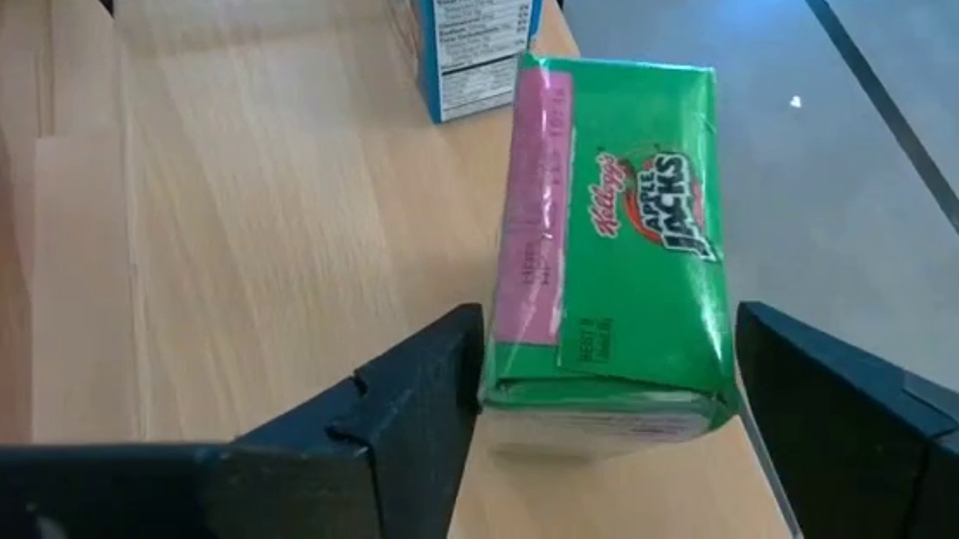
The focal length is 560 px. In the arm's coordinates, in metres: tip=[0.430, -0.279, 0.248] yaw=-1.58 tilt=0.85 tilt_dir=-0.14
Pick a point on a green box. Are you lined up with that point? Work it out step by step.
Green box: pixel (622, 228)
Where the gripper would land, going straight down: (618, 325)
Gap right in the image: about -0.003 m
Gap up in the image: about 0.010 m
Image right, in the arm's axes = (cos(yaw), sin(yaw)) = (cos(-1.58), sin(-1.58)) = (-0.009, -1.000)
Image up, in the arm's axes = (-sin(yaw), cos(yaw)) = (1.000, -0.009)
Move = gap right * image right + gap up * image up = -0.003 * (-0.009, -1.000) + 0.010 * (1.000, -0.009) = (0.010, 0.003) m
Goal = tip + move = (0.430, -0.279) + (0.010, 0.003) = (0.440, -0.276) m
Distance to move = sqrt(0.010^2 + 0.003^2) = 0.010 m
Lined up (within 0.02 m)? 0.010 < 0.02, so yes
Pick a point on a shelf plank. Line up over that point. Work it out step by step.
Shelf plank: pixel (260, 177)
Where the gripper would land, going straight down: (618, 325)
Gap right in the image: about -0.118 m
Gap up in the image: about 0.087 m
Image right, in the arm's axes = (cos(yaw), sin(yaw)) = (cos(-1.58), sin(-1.58)) = (-0.009, -1.000)
Image up, in the arm's axes = (-sin(yaw), cos(yaw)) = (1.000, -0.009)
Move = gap right * image right + gap up * image up = -0.118 * (-0.009, -1.000) + 0.087 * (1.000, -0.009) = (0.088, 0.117) m
Goal = tip + move = (0.430, -0.279) + (0.088, 0.117) = (0.518, -0.162) m
Distance to move = sqrt(0.088^2 + 0.117^2) = 0.146 m
Lined up before moving (within 0.02 m)? 0.146 >= 0.02, so no
